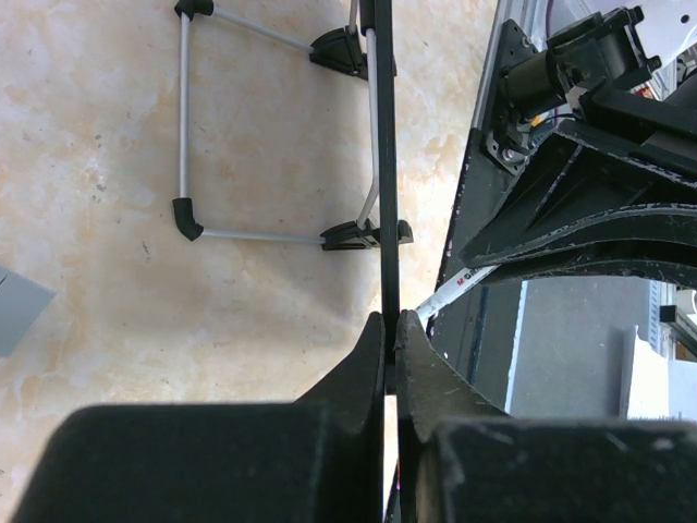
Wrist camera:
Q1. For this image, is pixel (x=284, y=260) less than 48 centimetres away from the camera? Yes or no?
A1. Yes

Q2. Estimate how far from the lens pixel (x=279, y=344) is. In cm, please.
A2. From the lens, pixel (x=279, y=344) is about 31.9 centimetres away.

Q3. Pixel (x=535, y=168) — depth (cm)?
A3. Pixel (x=535, y=168) is at a depth of 22.8 centimetres.

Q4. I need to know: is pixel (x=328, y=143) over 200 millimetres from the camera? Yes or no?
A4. Yes

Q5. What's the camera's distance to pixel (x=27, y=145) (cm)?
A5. Pixel (x=27, y=145) sits 25.1 centimetres from the camera.

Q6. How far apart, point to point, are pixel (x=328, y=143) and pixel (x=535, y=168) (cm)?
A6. The distance of pixel (x=328, y=143) from pixel (x=535, y=168) is about 18.2 centimetres.

